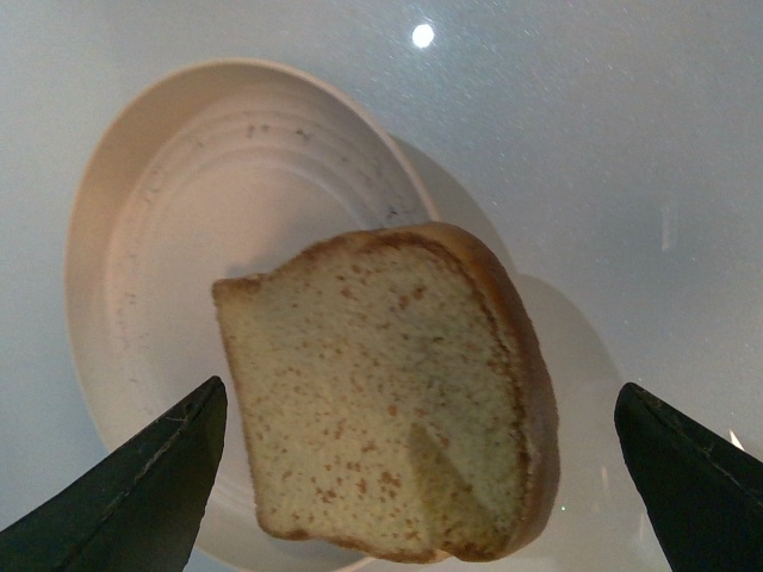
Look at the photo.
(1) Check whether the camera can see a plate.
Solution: yes
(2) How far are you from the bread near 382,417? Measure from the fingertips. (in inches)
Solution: 1.9 in
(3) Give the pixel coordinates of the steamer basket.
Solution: not in frame
